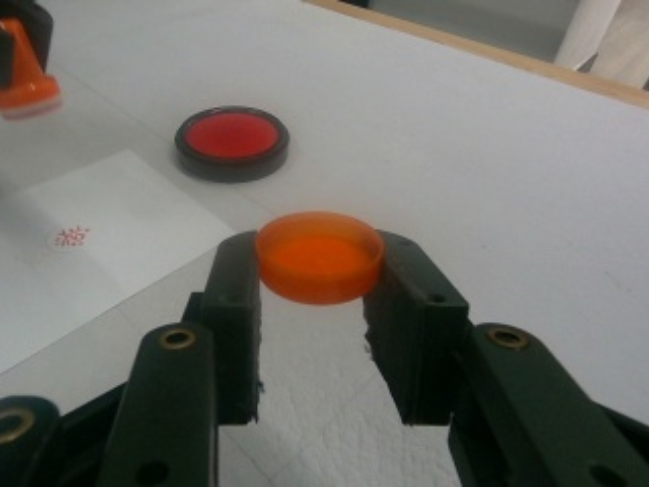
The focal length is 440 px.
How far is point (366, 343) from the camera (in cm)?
17.6
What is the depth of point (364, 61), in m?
0.384
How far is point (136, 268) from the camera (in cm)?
20.2
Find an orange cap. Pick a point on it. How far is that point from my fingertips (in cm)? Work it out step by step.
Where the fingertips would meet: at (310, 268), depth ≈ 11.2 cm
Orange cap: at (29, 96), depth ≈ 16.8 cm
Ahead = object depth − fingertip depth = 16.8 − 11.2 = 5.6 cm
Right of the fingertips ≈ -10.3 cm
Down from the fingertips ≈ -6.3 cm
Total distance = √(ahead² + right² + down²) = √(5.6² + (-10.3)² + (-6.3)²) = 13.3 cm
